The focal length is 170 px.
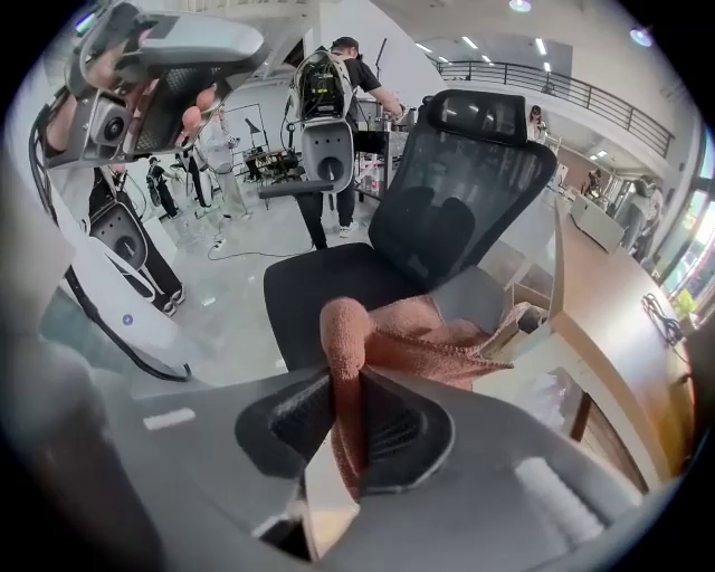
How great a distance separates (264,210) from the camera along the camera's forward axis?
212.1 cm

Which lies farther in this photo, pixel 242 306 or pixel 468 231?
pixel 242 306

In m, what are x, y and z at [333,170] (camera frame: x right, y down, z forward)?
(-0.138, -0.746, 1.015)

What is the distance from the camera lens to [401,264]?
0.649m

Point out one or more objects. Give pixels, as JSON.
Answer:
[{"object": "person", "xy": [364, 76]}, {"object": "cloth", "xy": [413, 341]}]

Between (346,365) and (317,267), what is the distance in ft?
1.793

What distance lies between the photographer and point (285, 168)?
2844 millimetres

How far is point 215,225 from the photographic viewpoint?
6.452 ft

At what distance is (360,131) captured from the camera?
37.94 inches

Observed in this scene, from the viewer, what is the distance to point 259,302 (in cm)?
112.9

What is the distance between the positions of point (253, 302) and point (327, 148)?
3.863 ft

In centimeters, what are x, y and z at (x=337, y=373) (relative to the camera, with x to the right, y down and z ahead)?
(-0.9, 5.4, 9.2)

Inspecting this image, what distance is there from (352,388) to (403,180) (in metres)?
0.686

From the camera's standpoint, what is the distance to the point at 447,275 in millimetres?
487

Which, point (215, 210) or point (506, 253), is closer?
point (506, 253)

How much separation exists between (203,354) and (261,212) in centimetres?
190.6

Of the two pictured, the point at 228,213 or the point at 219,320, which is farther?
the point at 228,213

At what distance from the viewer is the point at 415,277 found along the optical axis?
61.1cm
